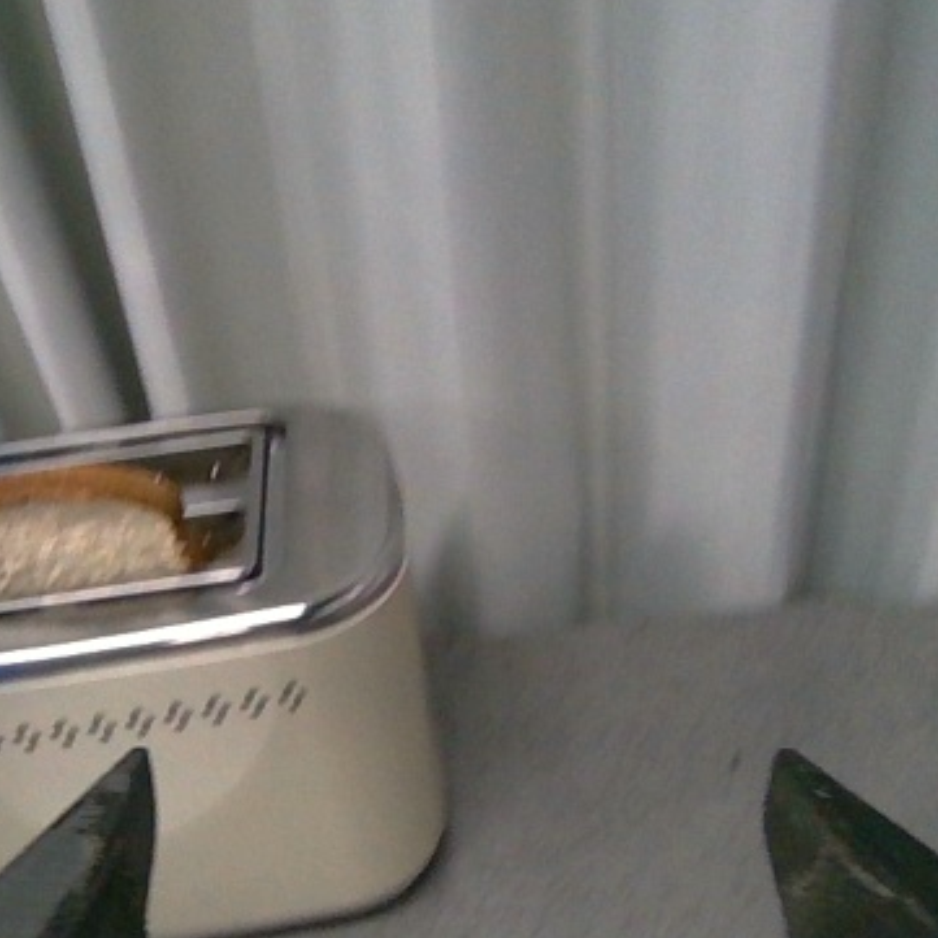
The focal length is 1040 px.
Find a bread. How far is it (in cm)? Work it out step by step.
Location: (58, 531)
Opposite edges: (42, 470), (62, 590)
Apparent span = sqrt((62 - 42)^2 + (590 - 470)^2) = 122 px
Actual span: about 4.4 cm
Distance = focal length * actual span / apparent span = 1040 * 4.4 / 122 = 37.5 cm
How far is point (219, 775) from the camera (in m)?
0.374
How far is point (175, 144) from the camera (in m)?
0.461
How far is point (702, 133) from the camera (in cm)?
44.4
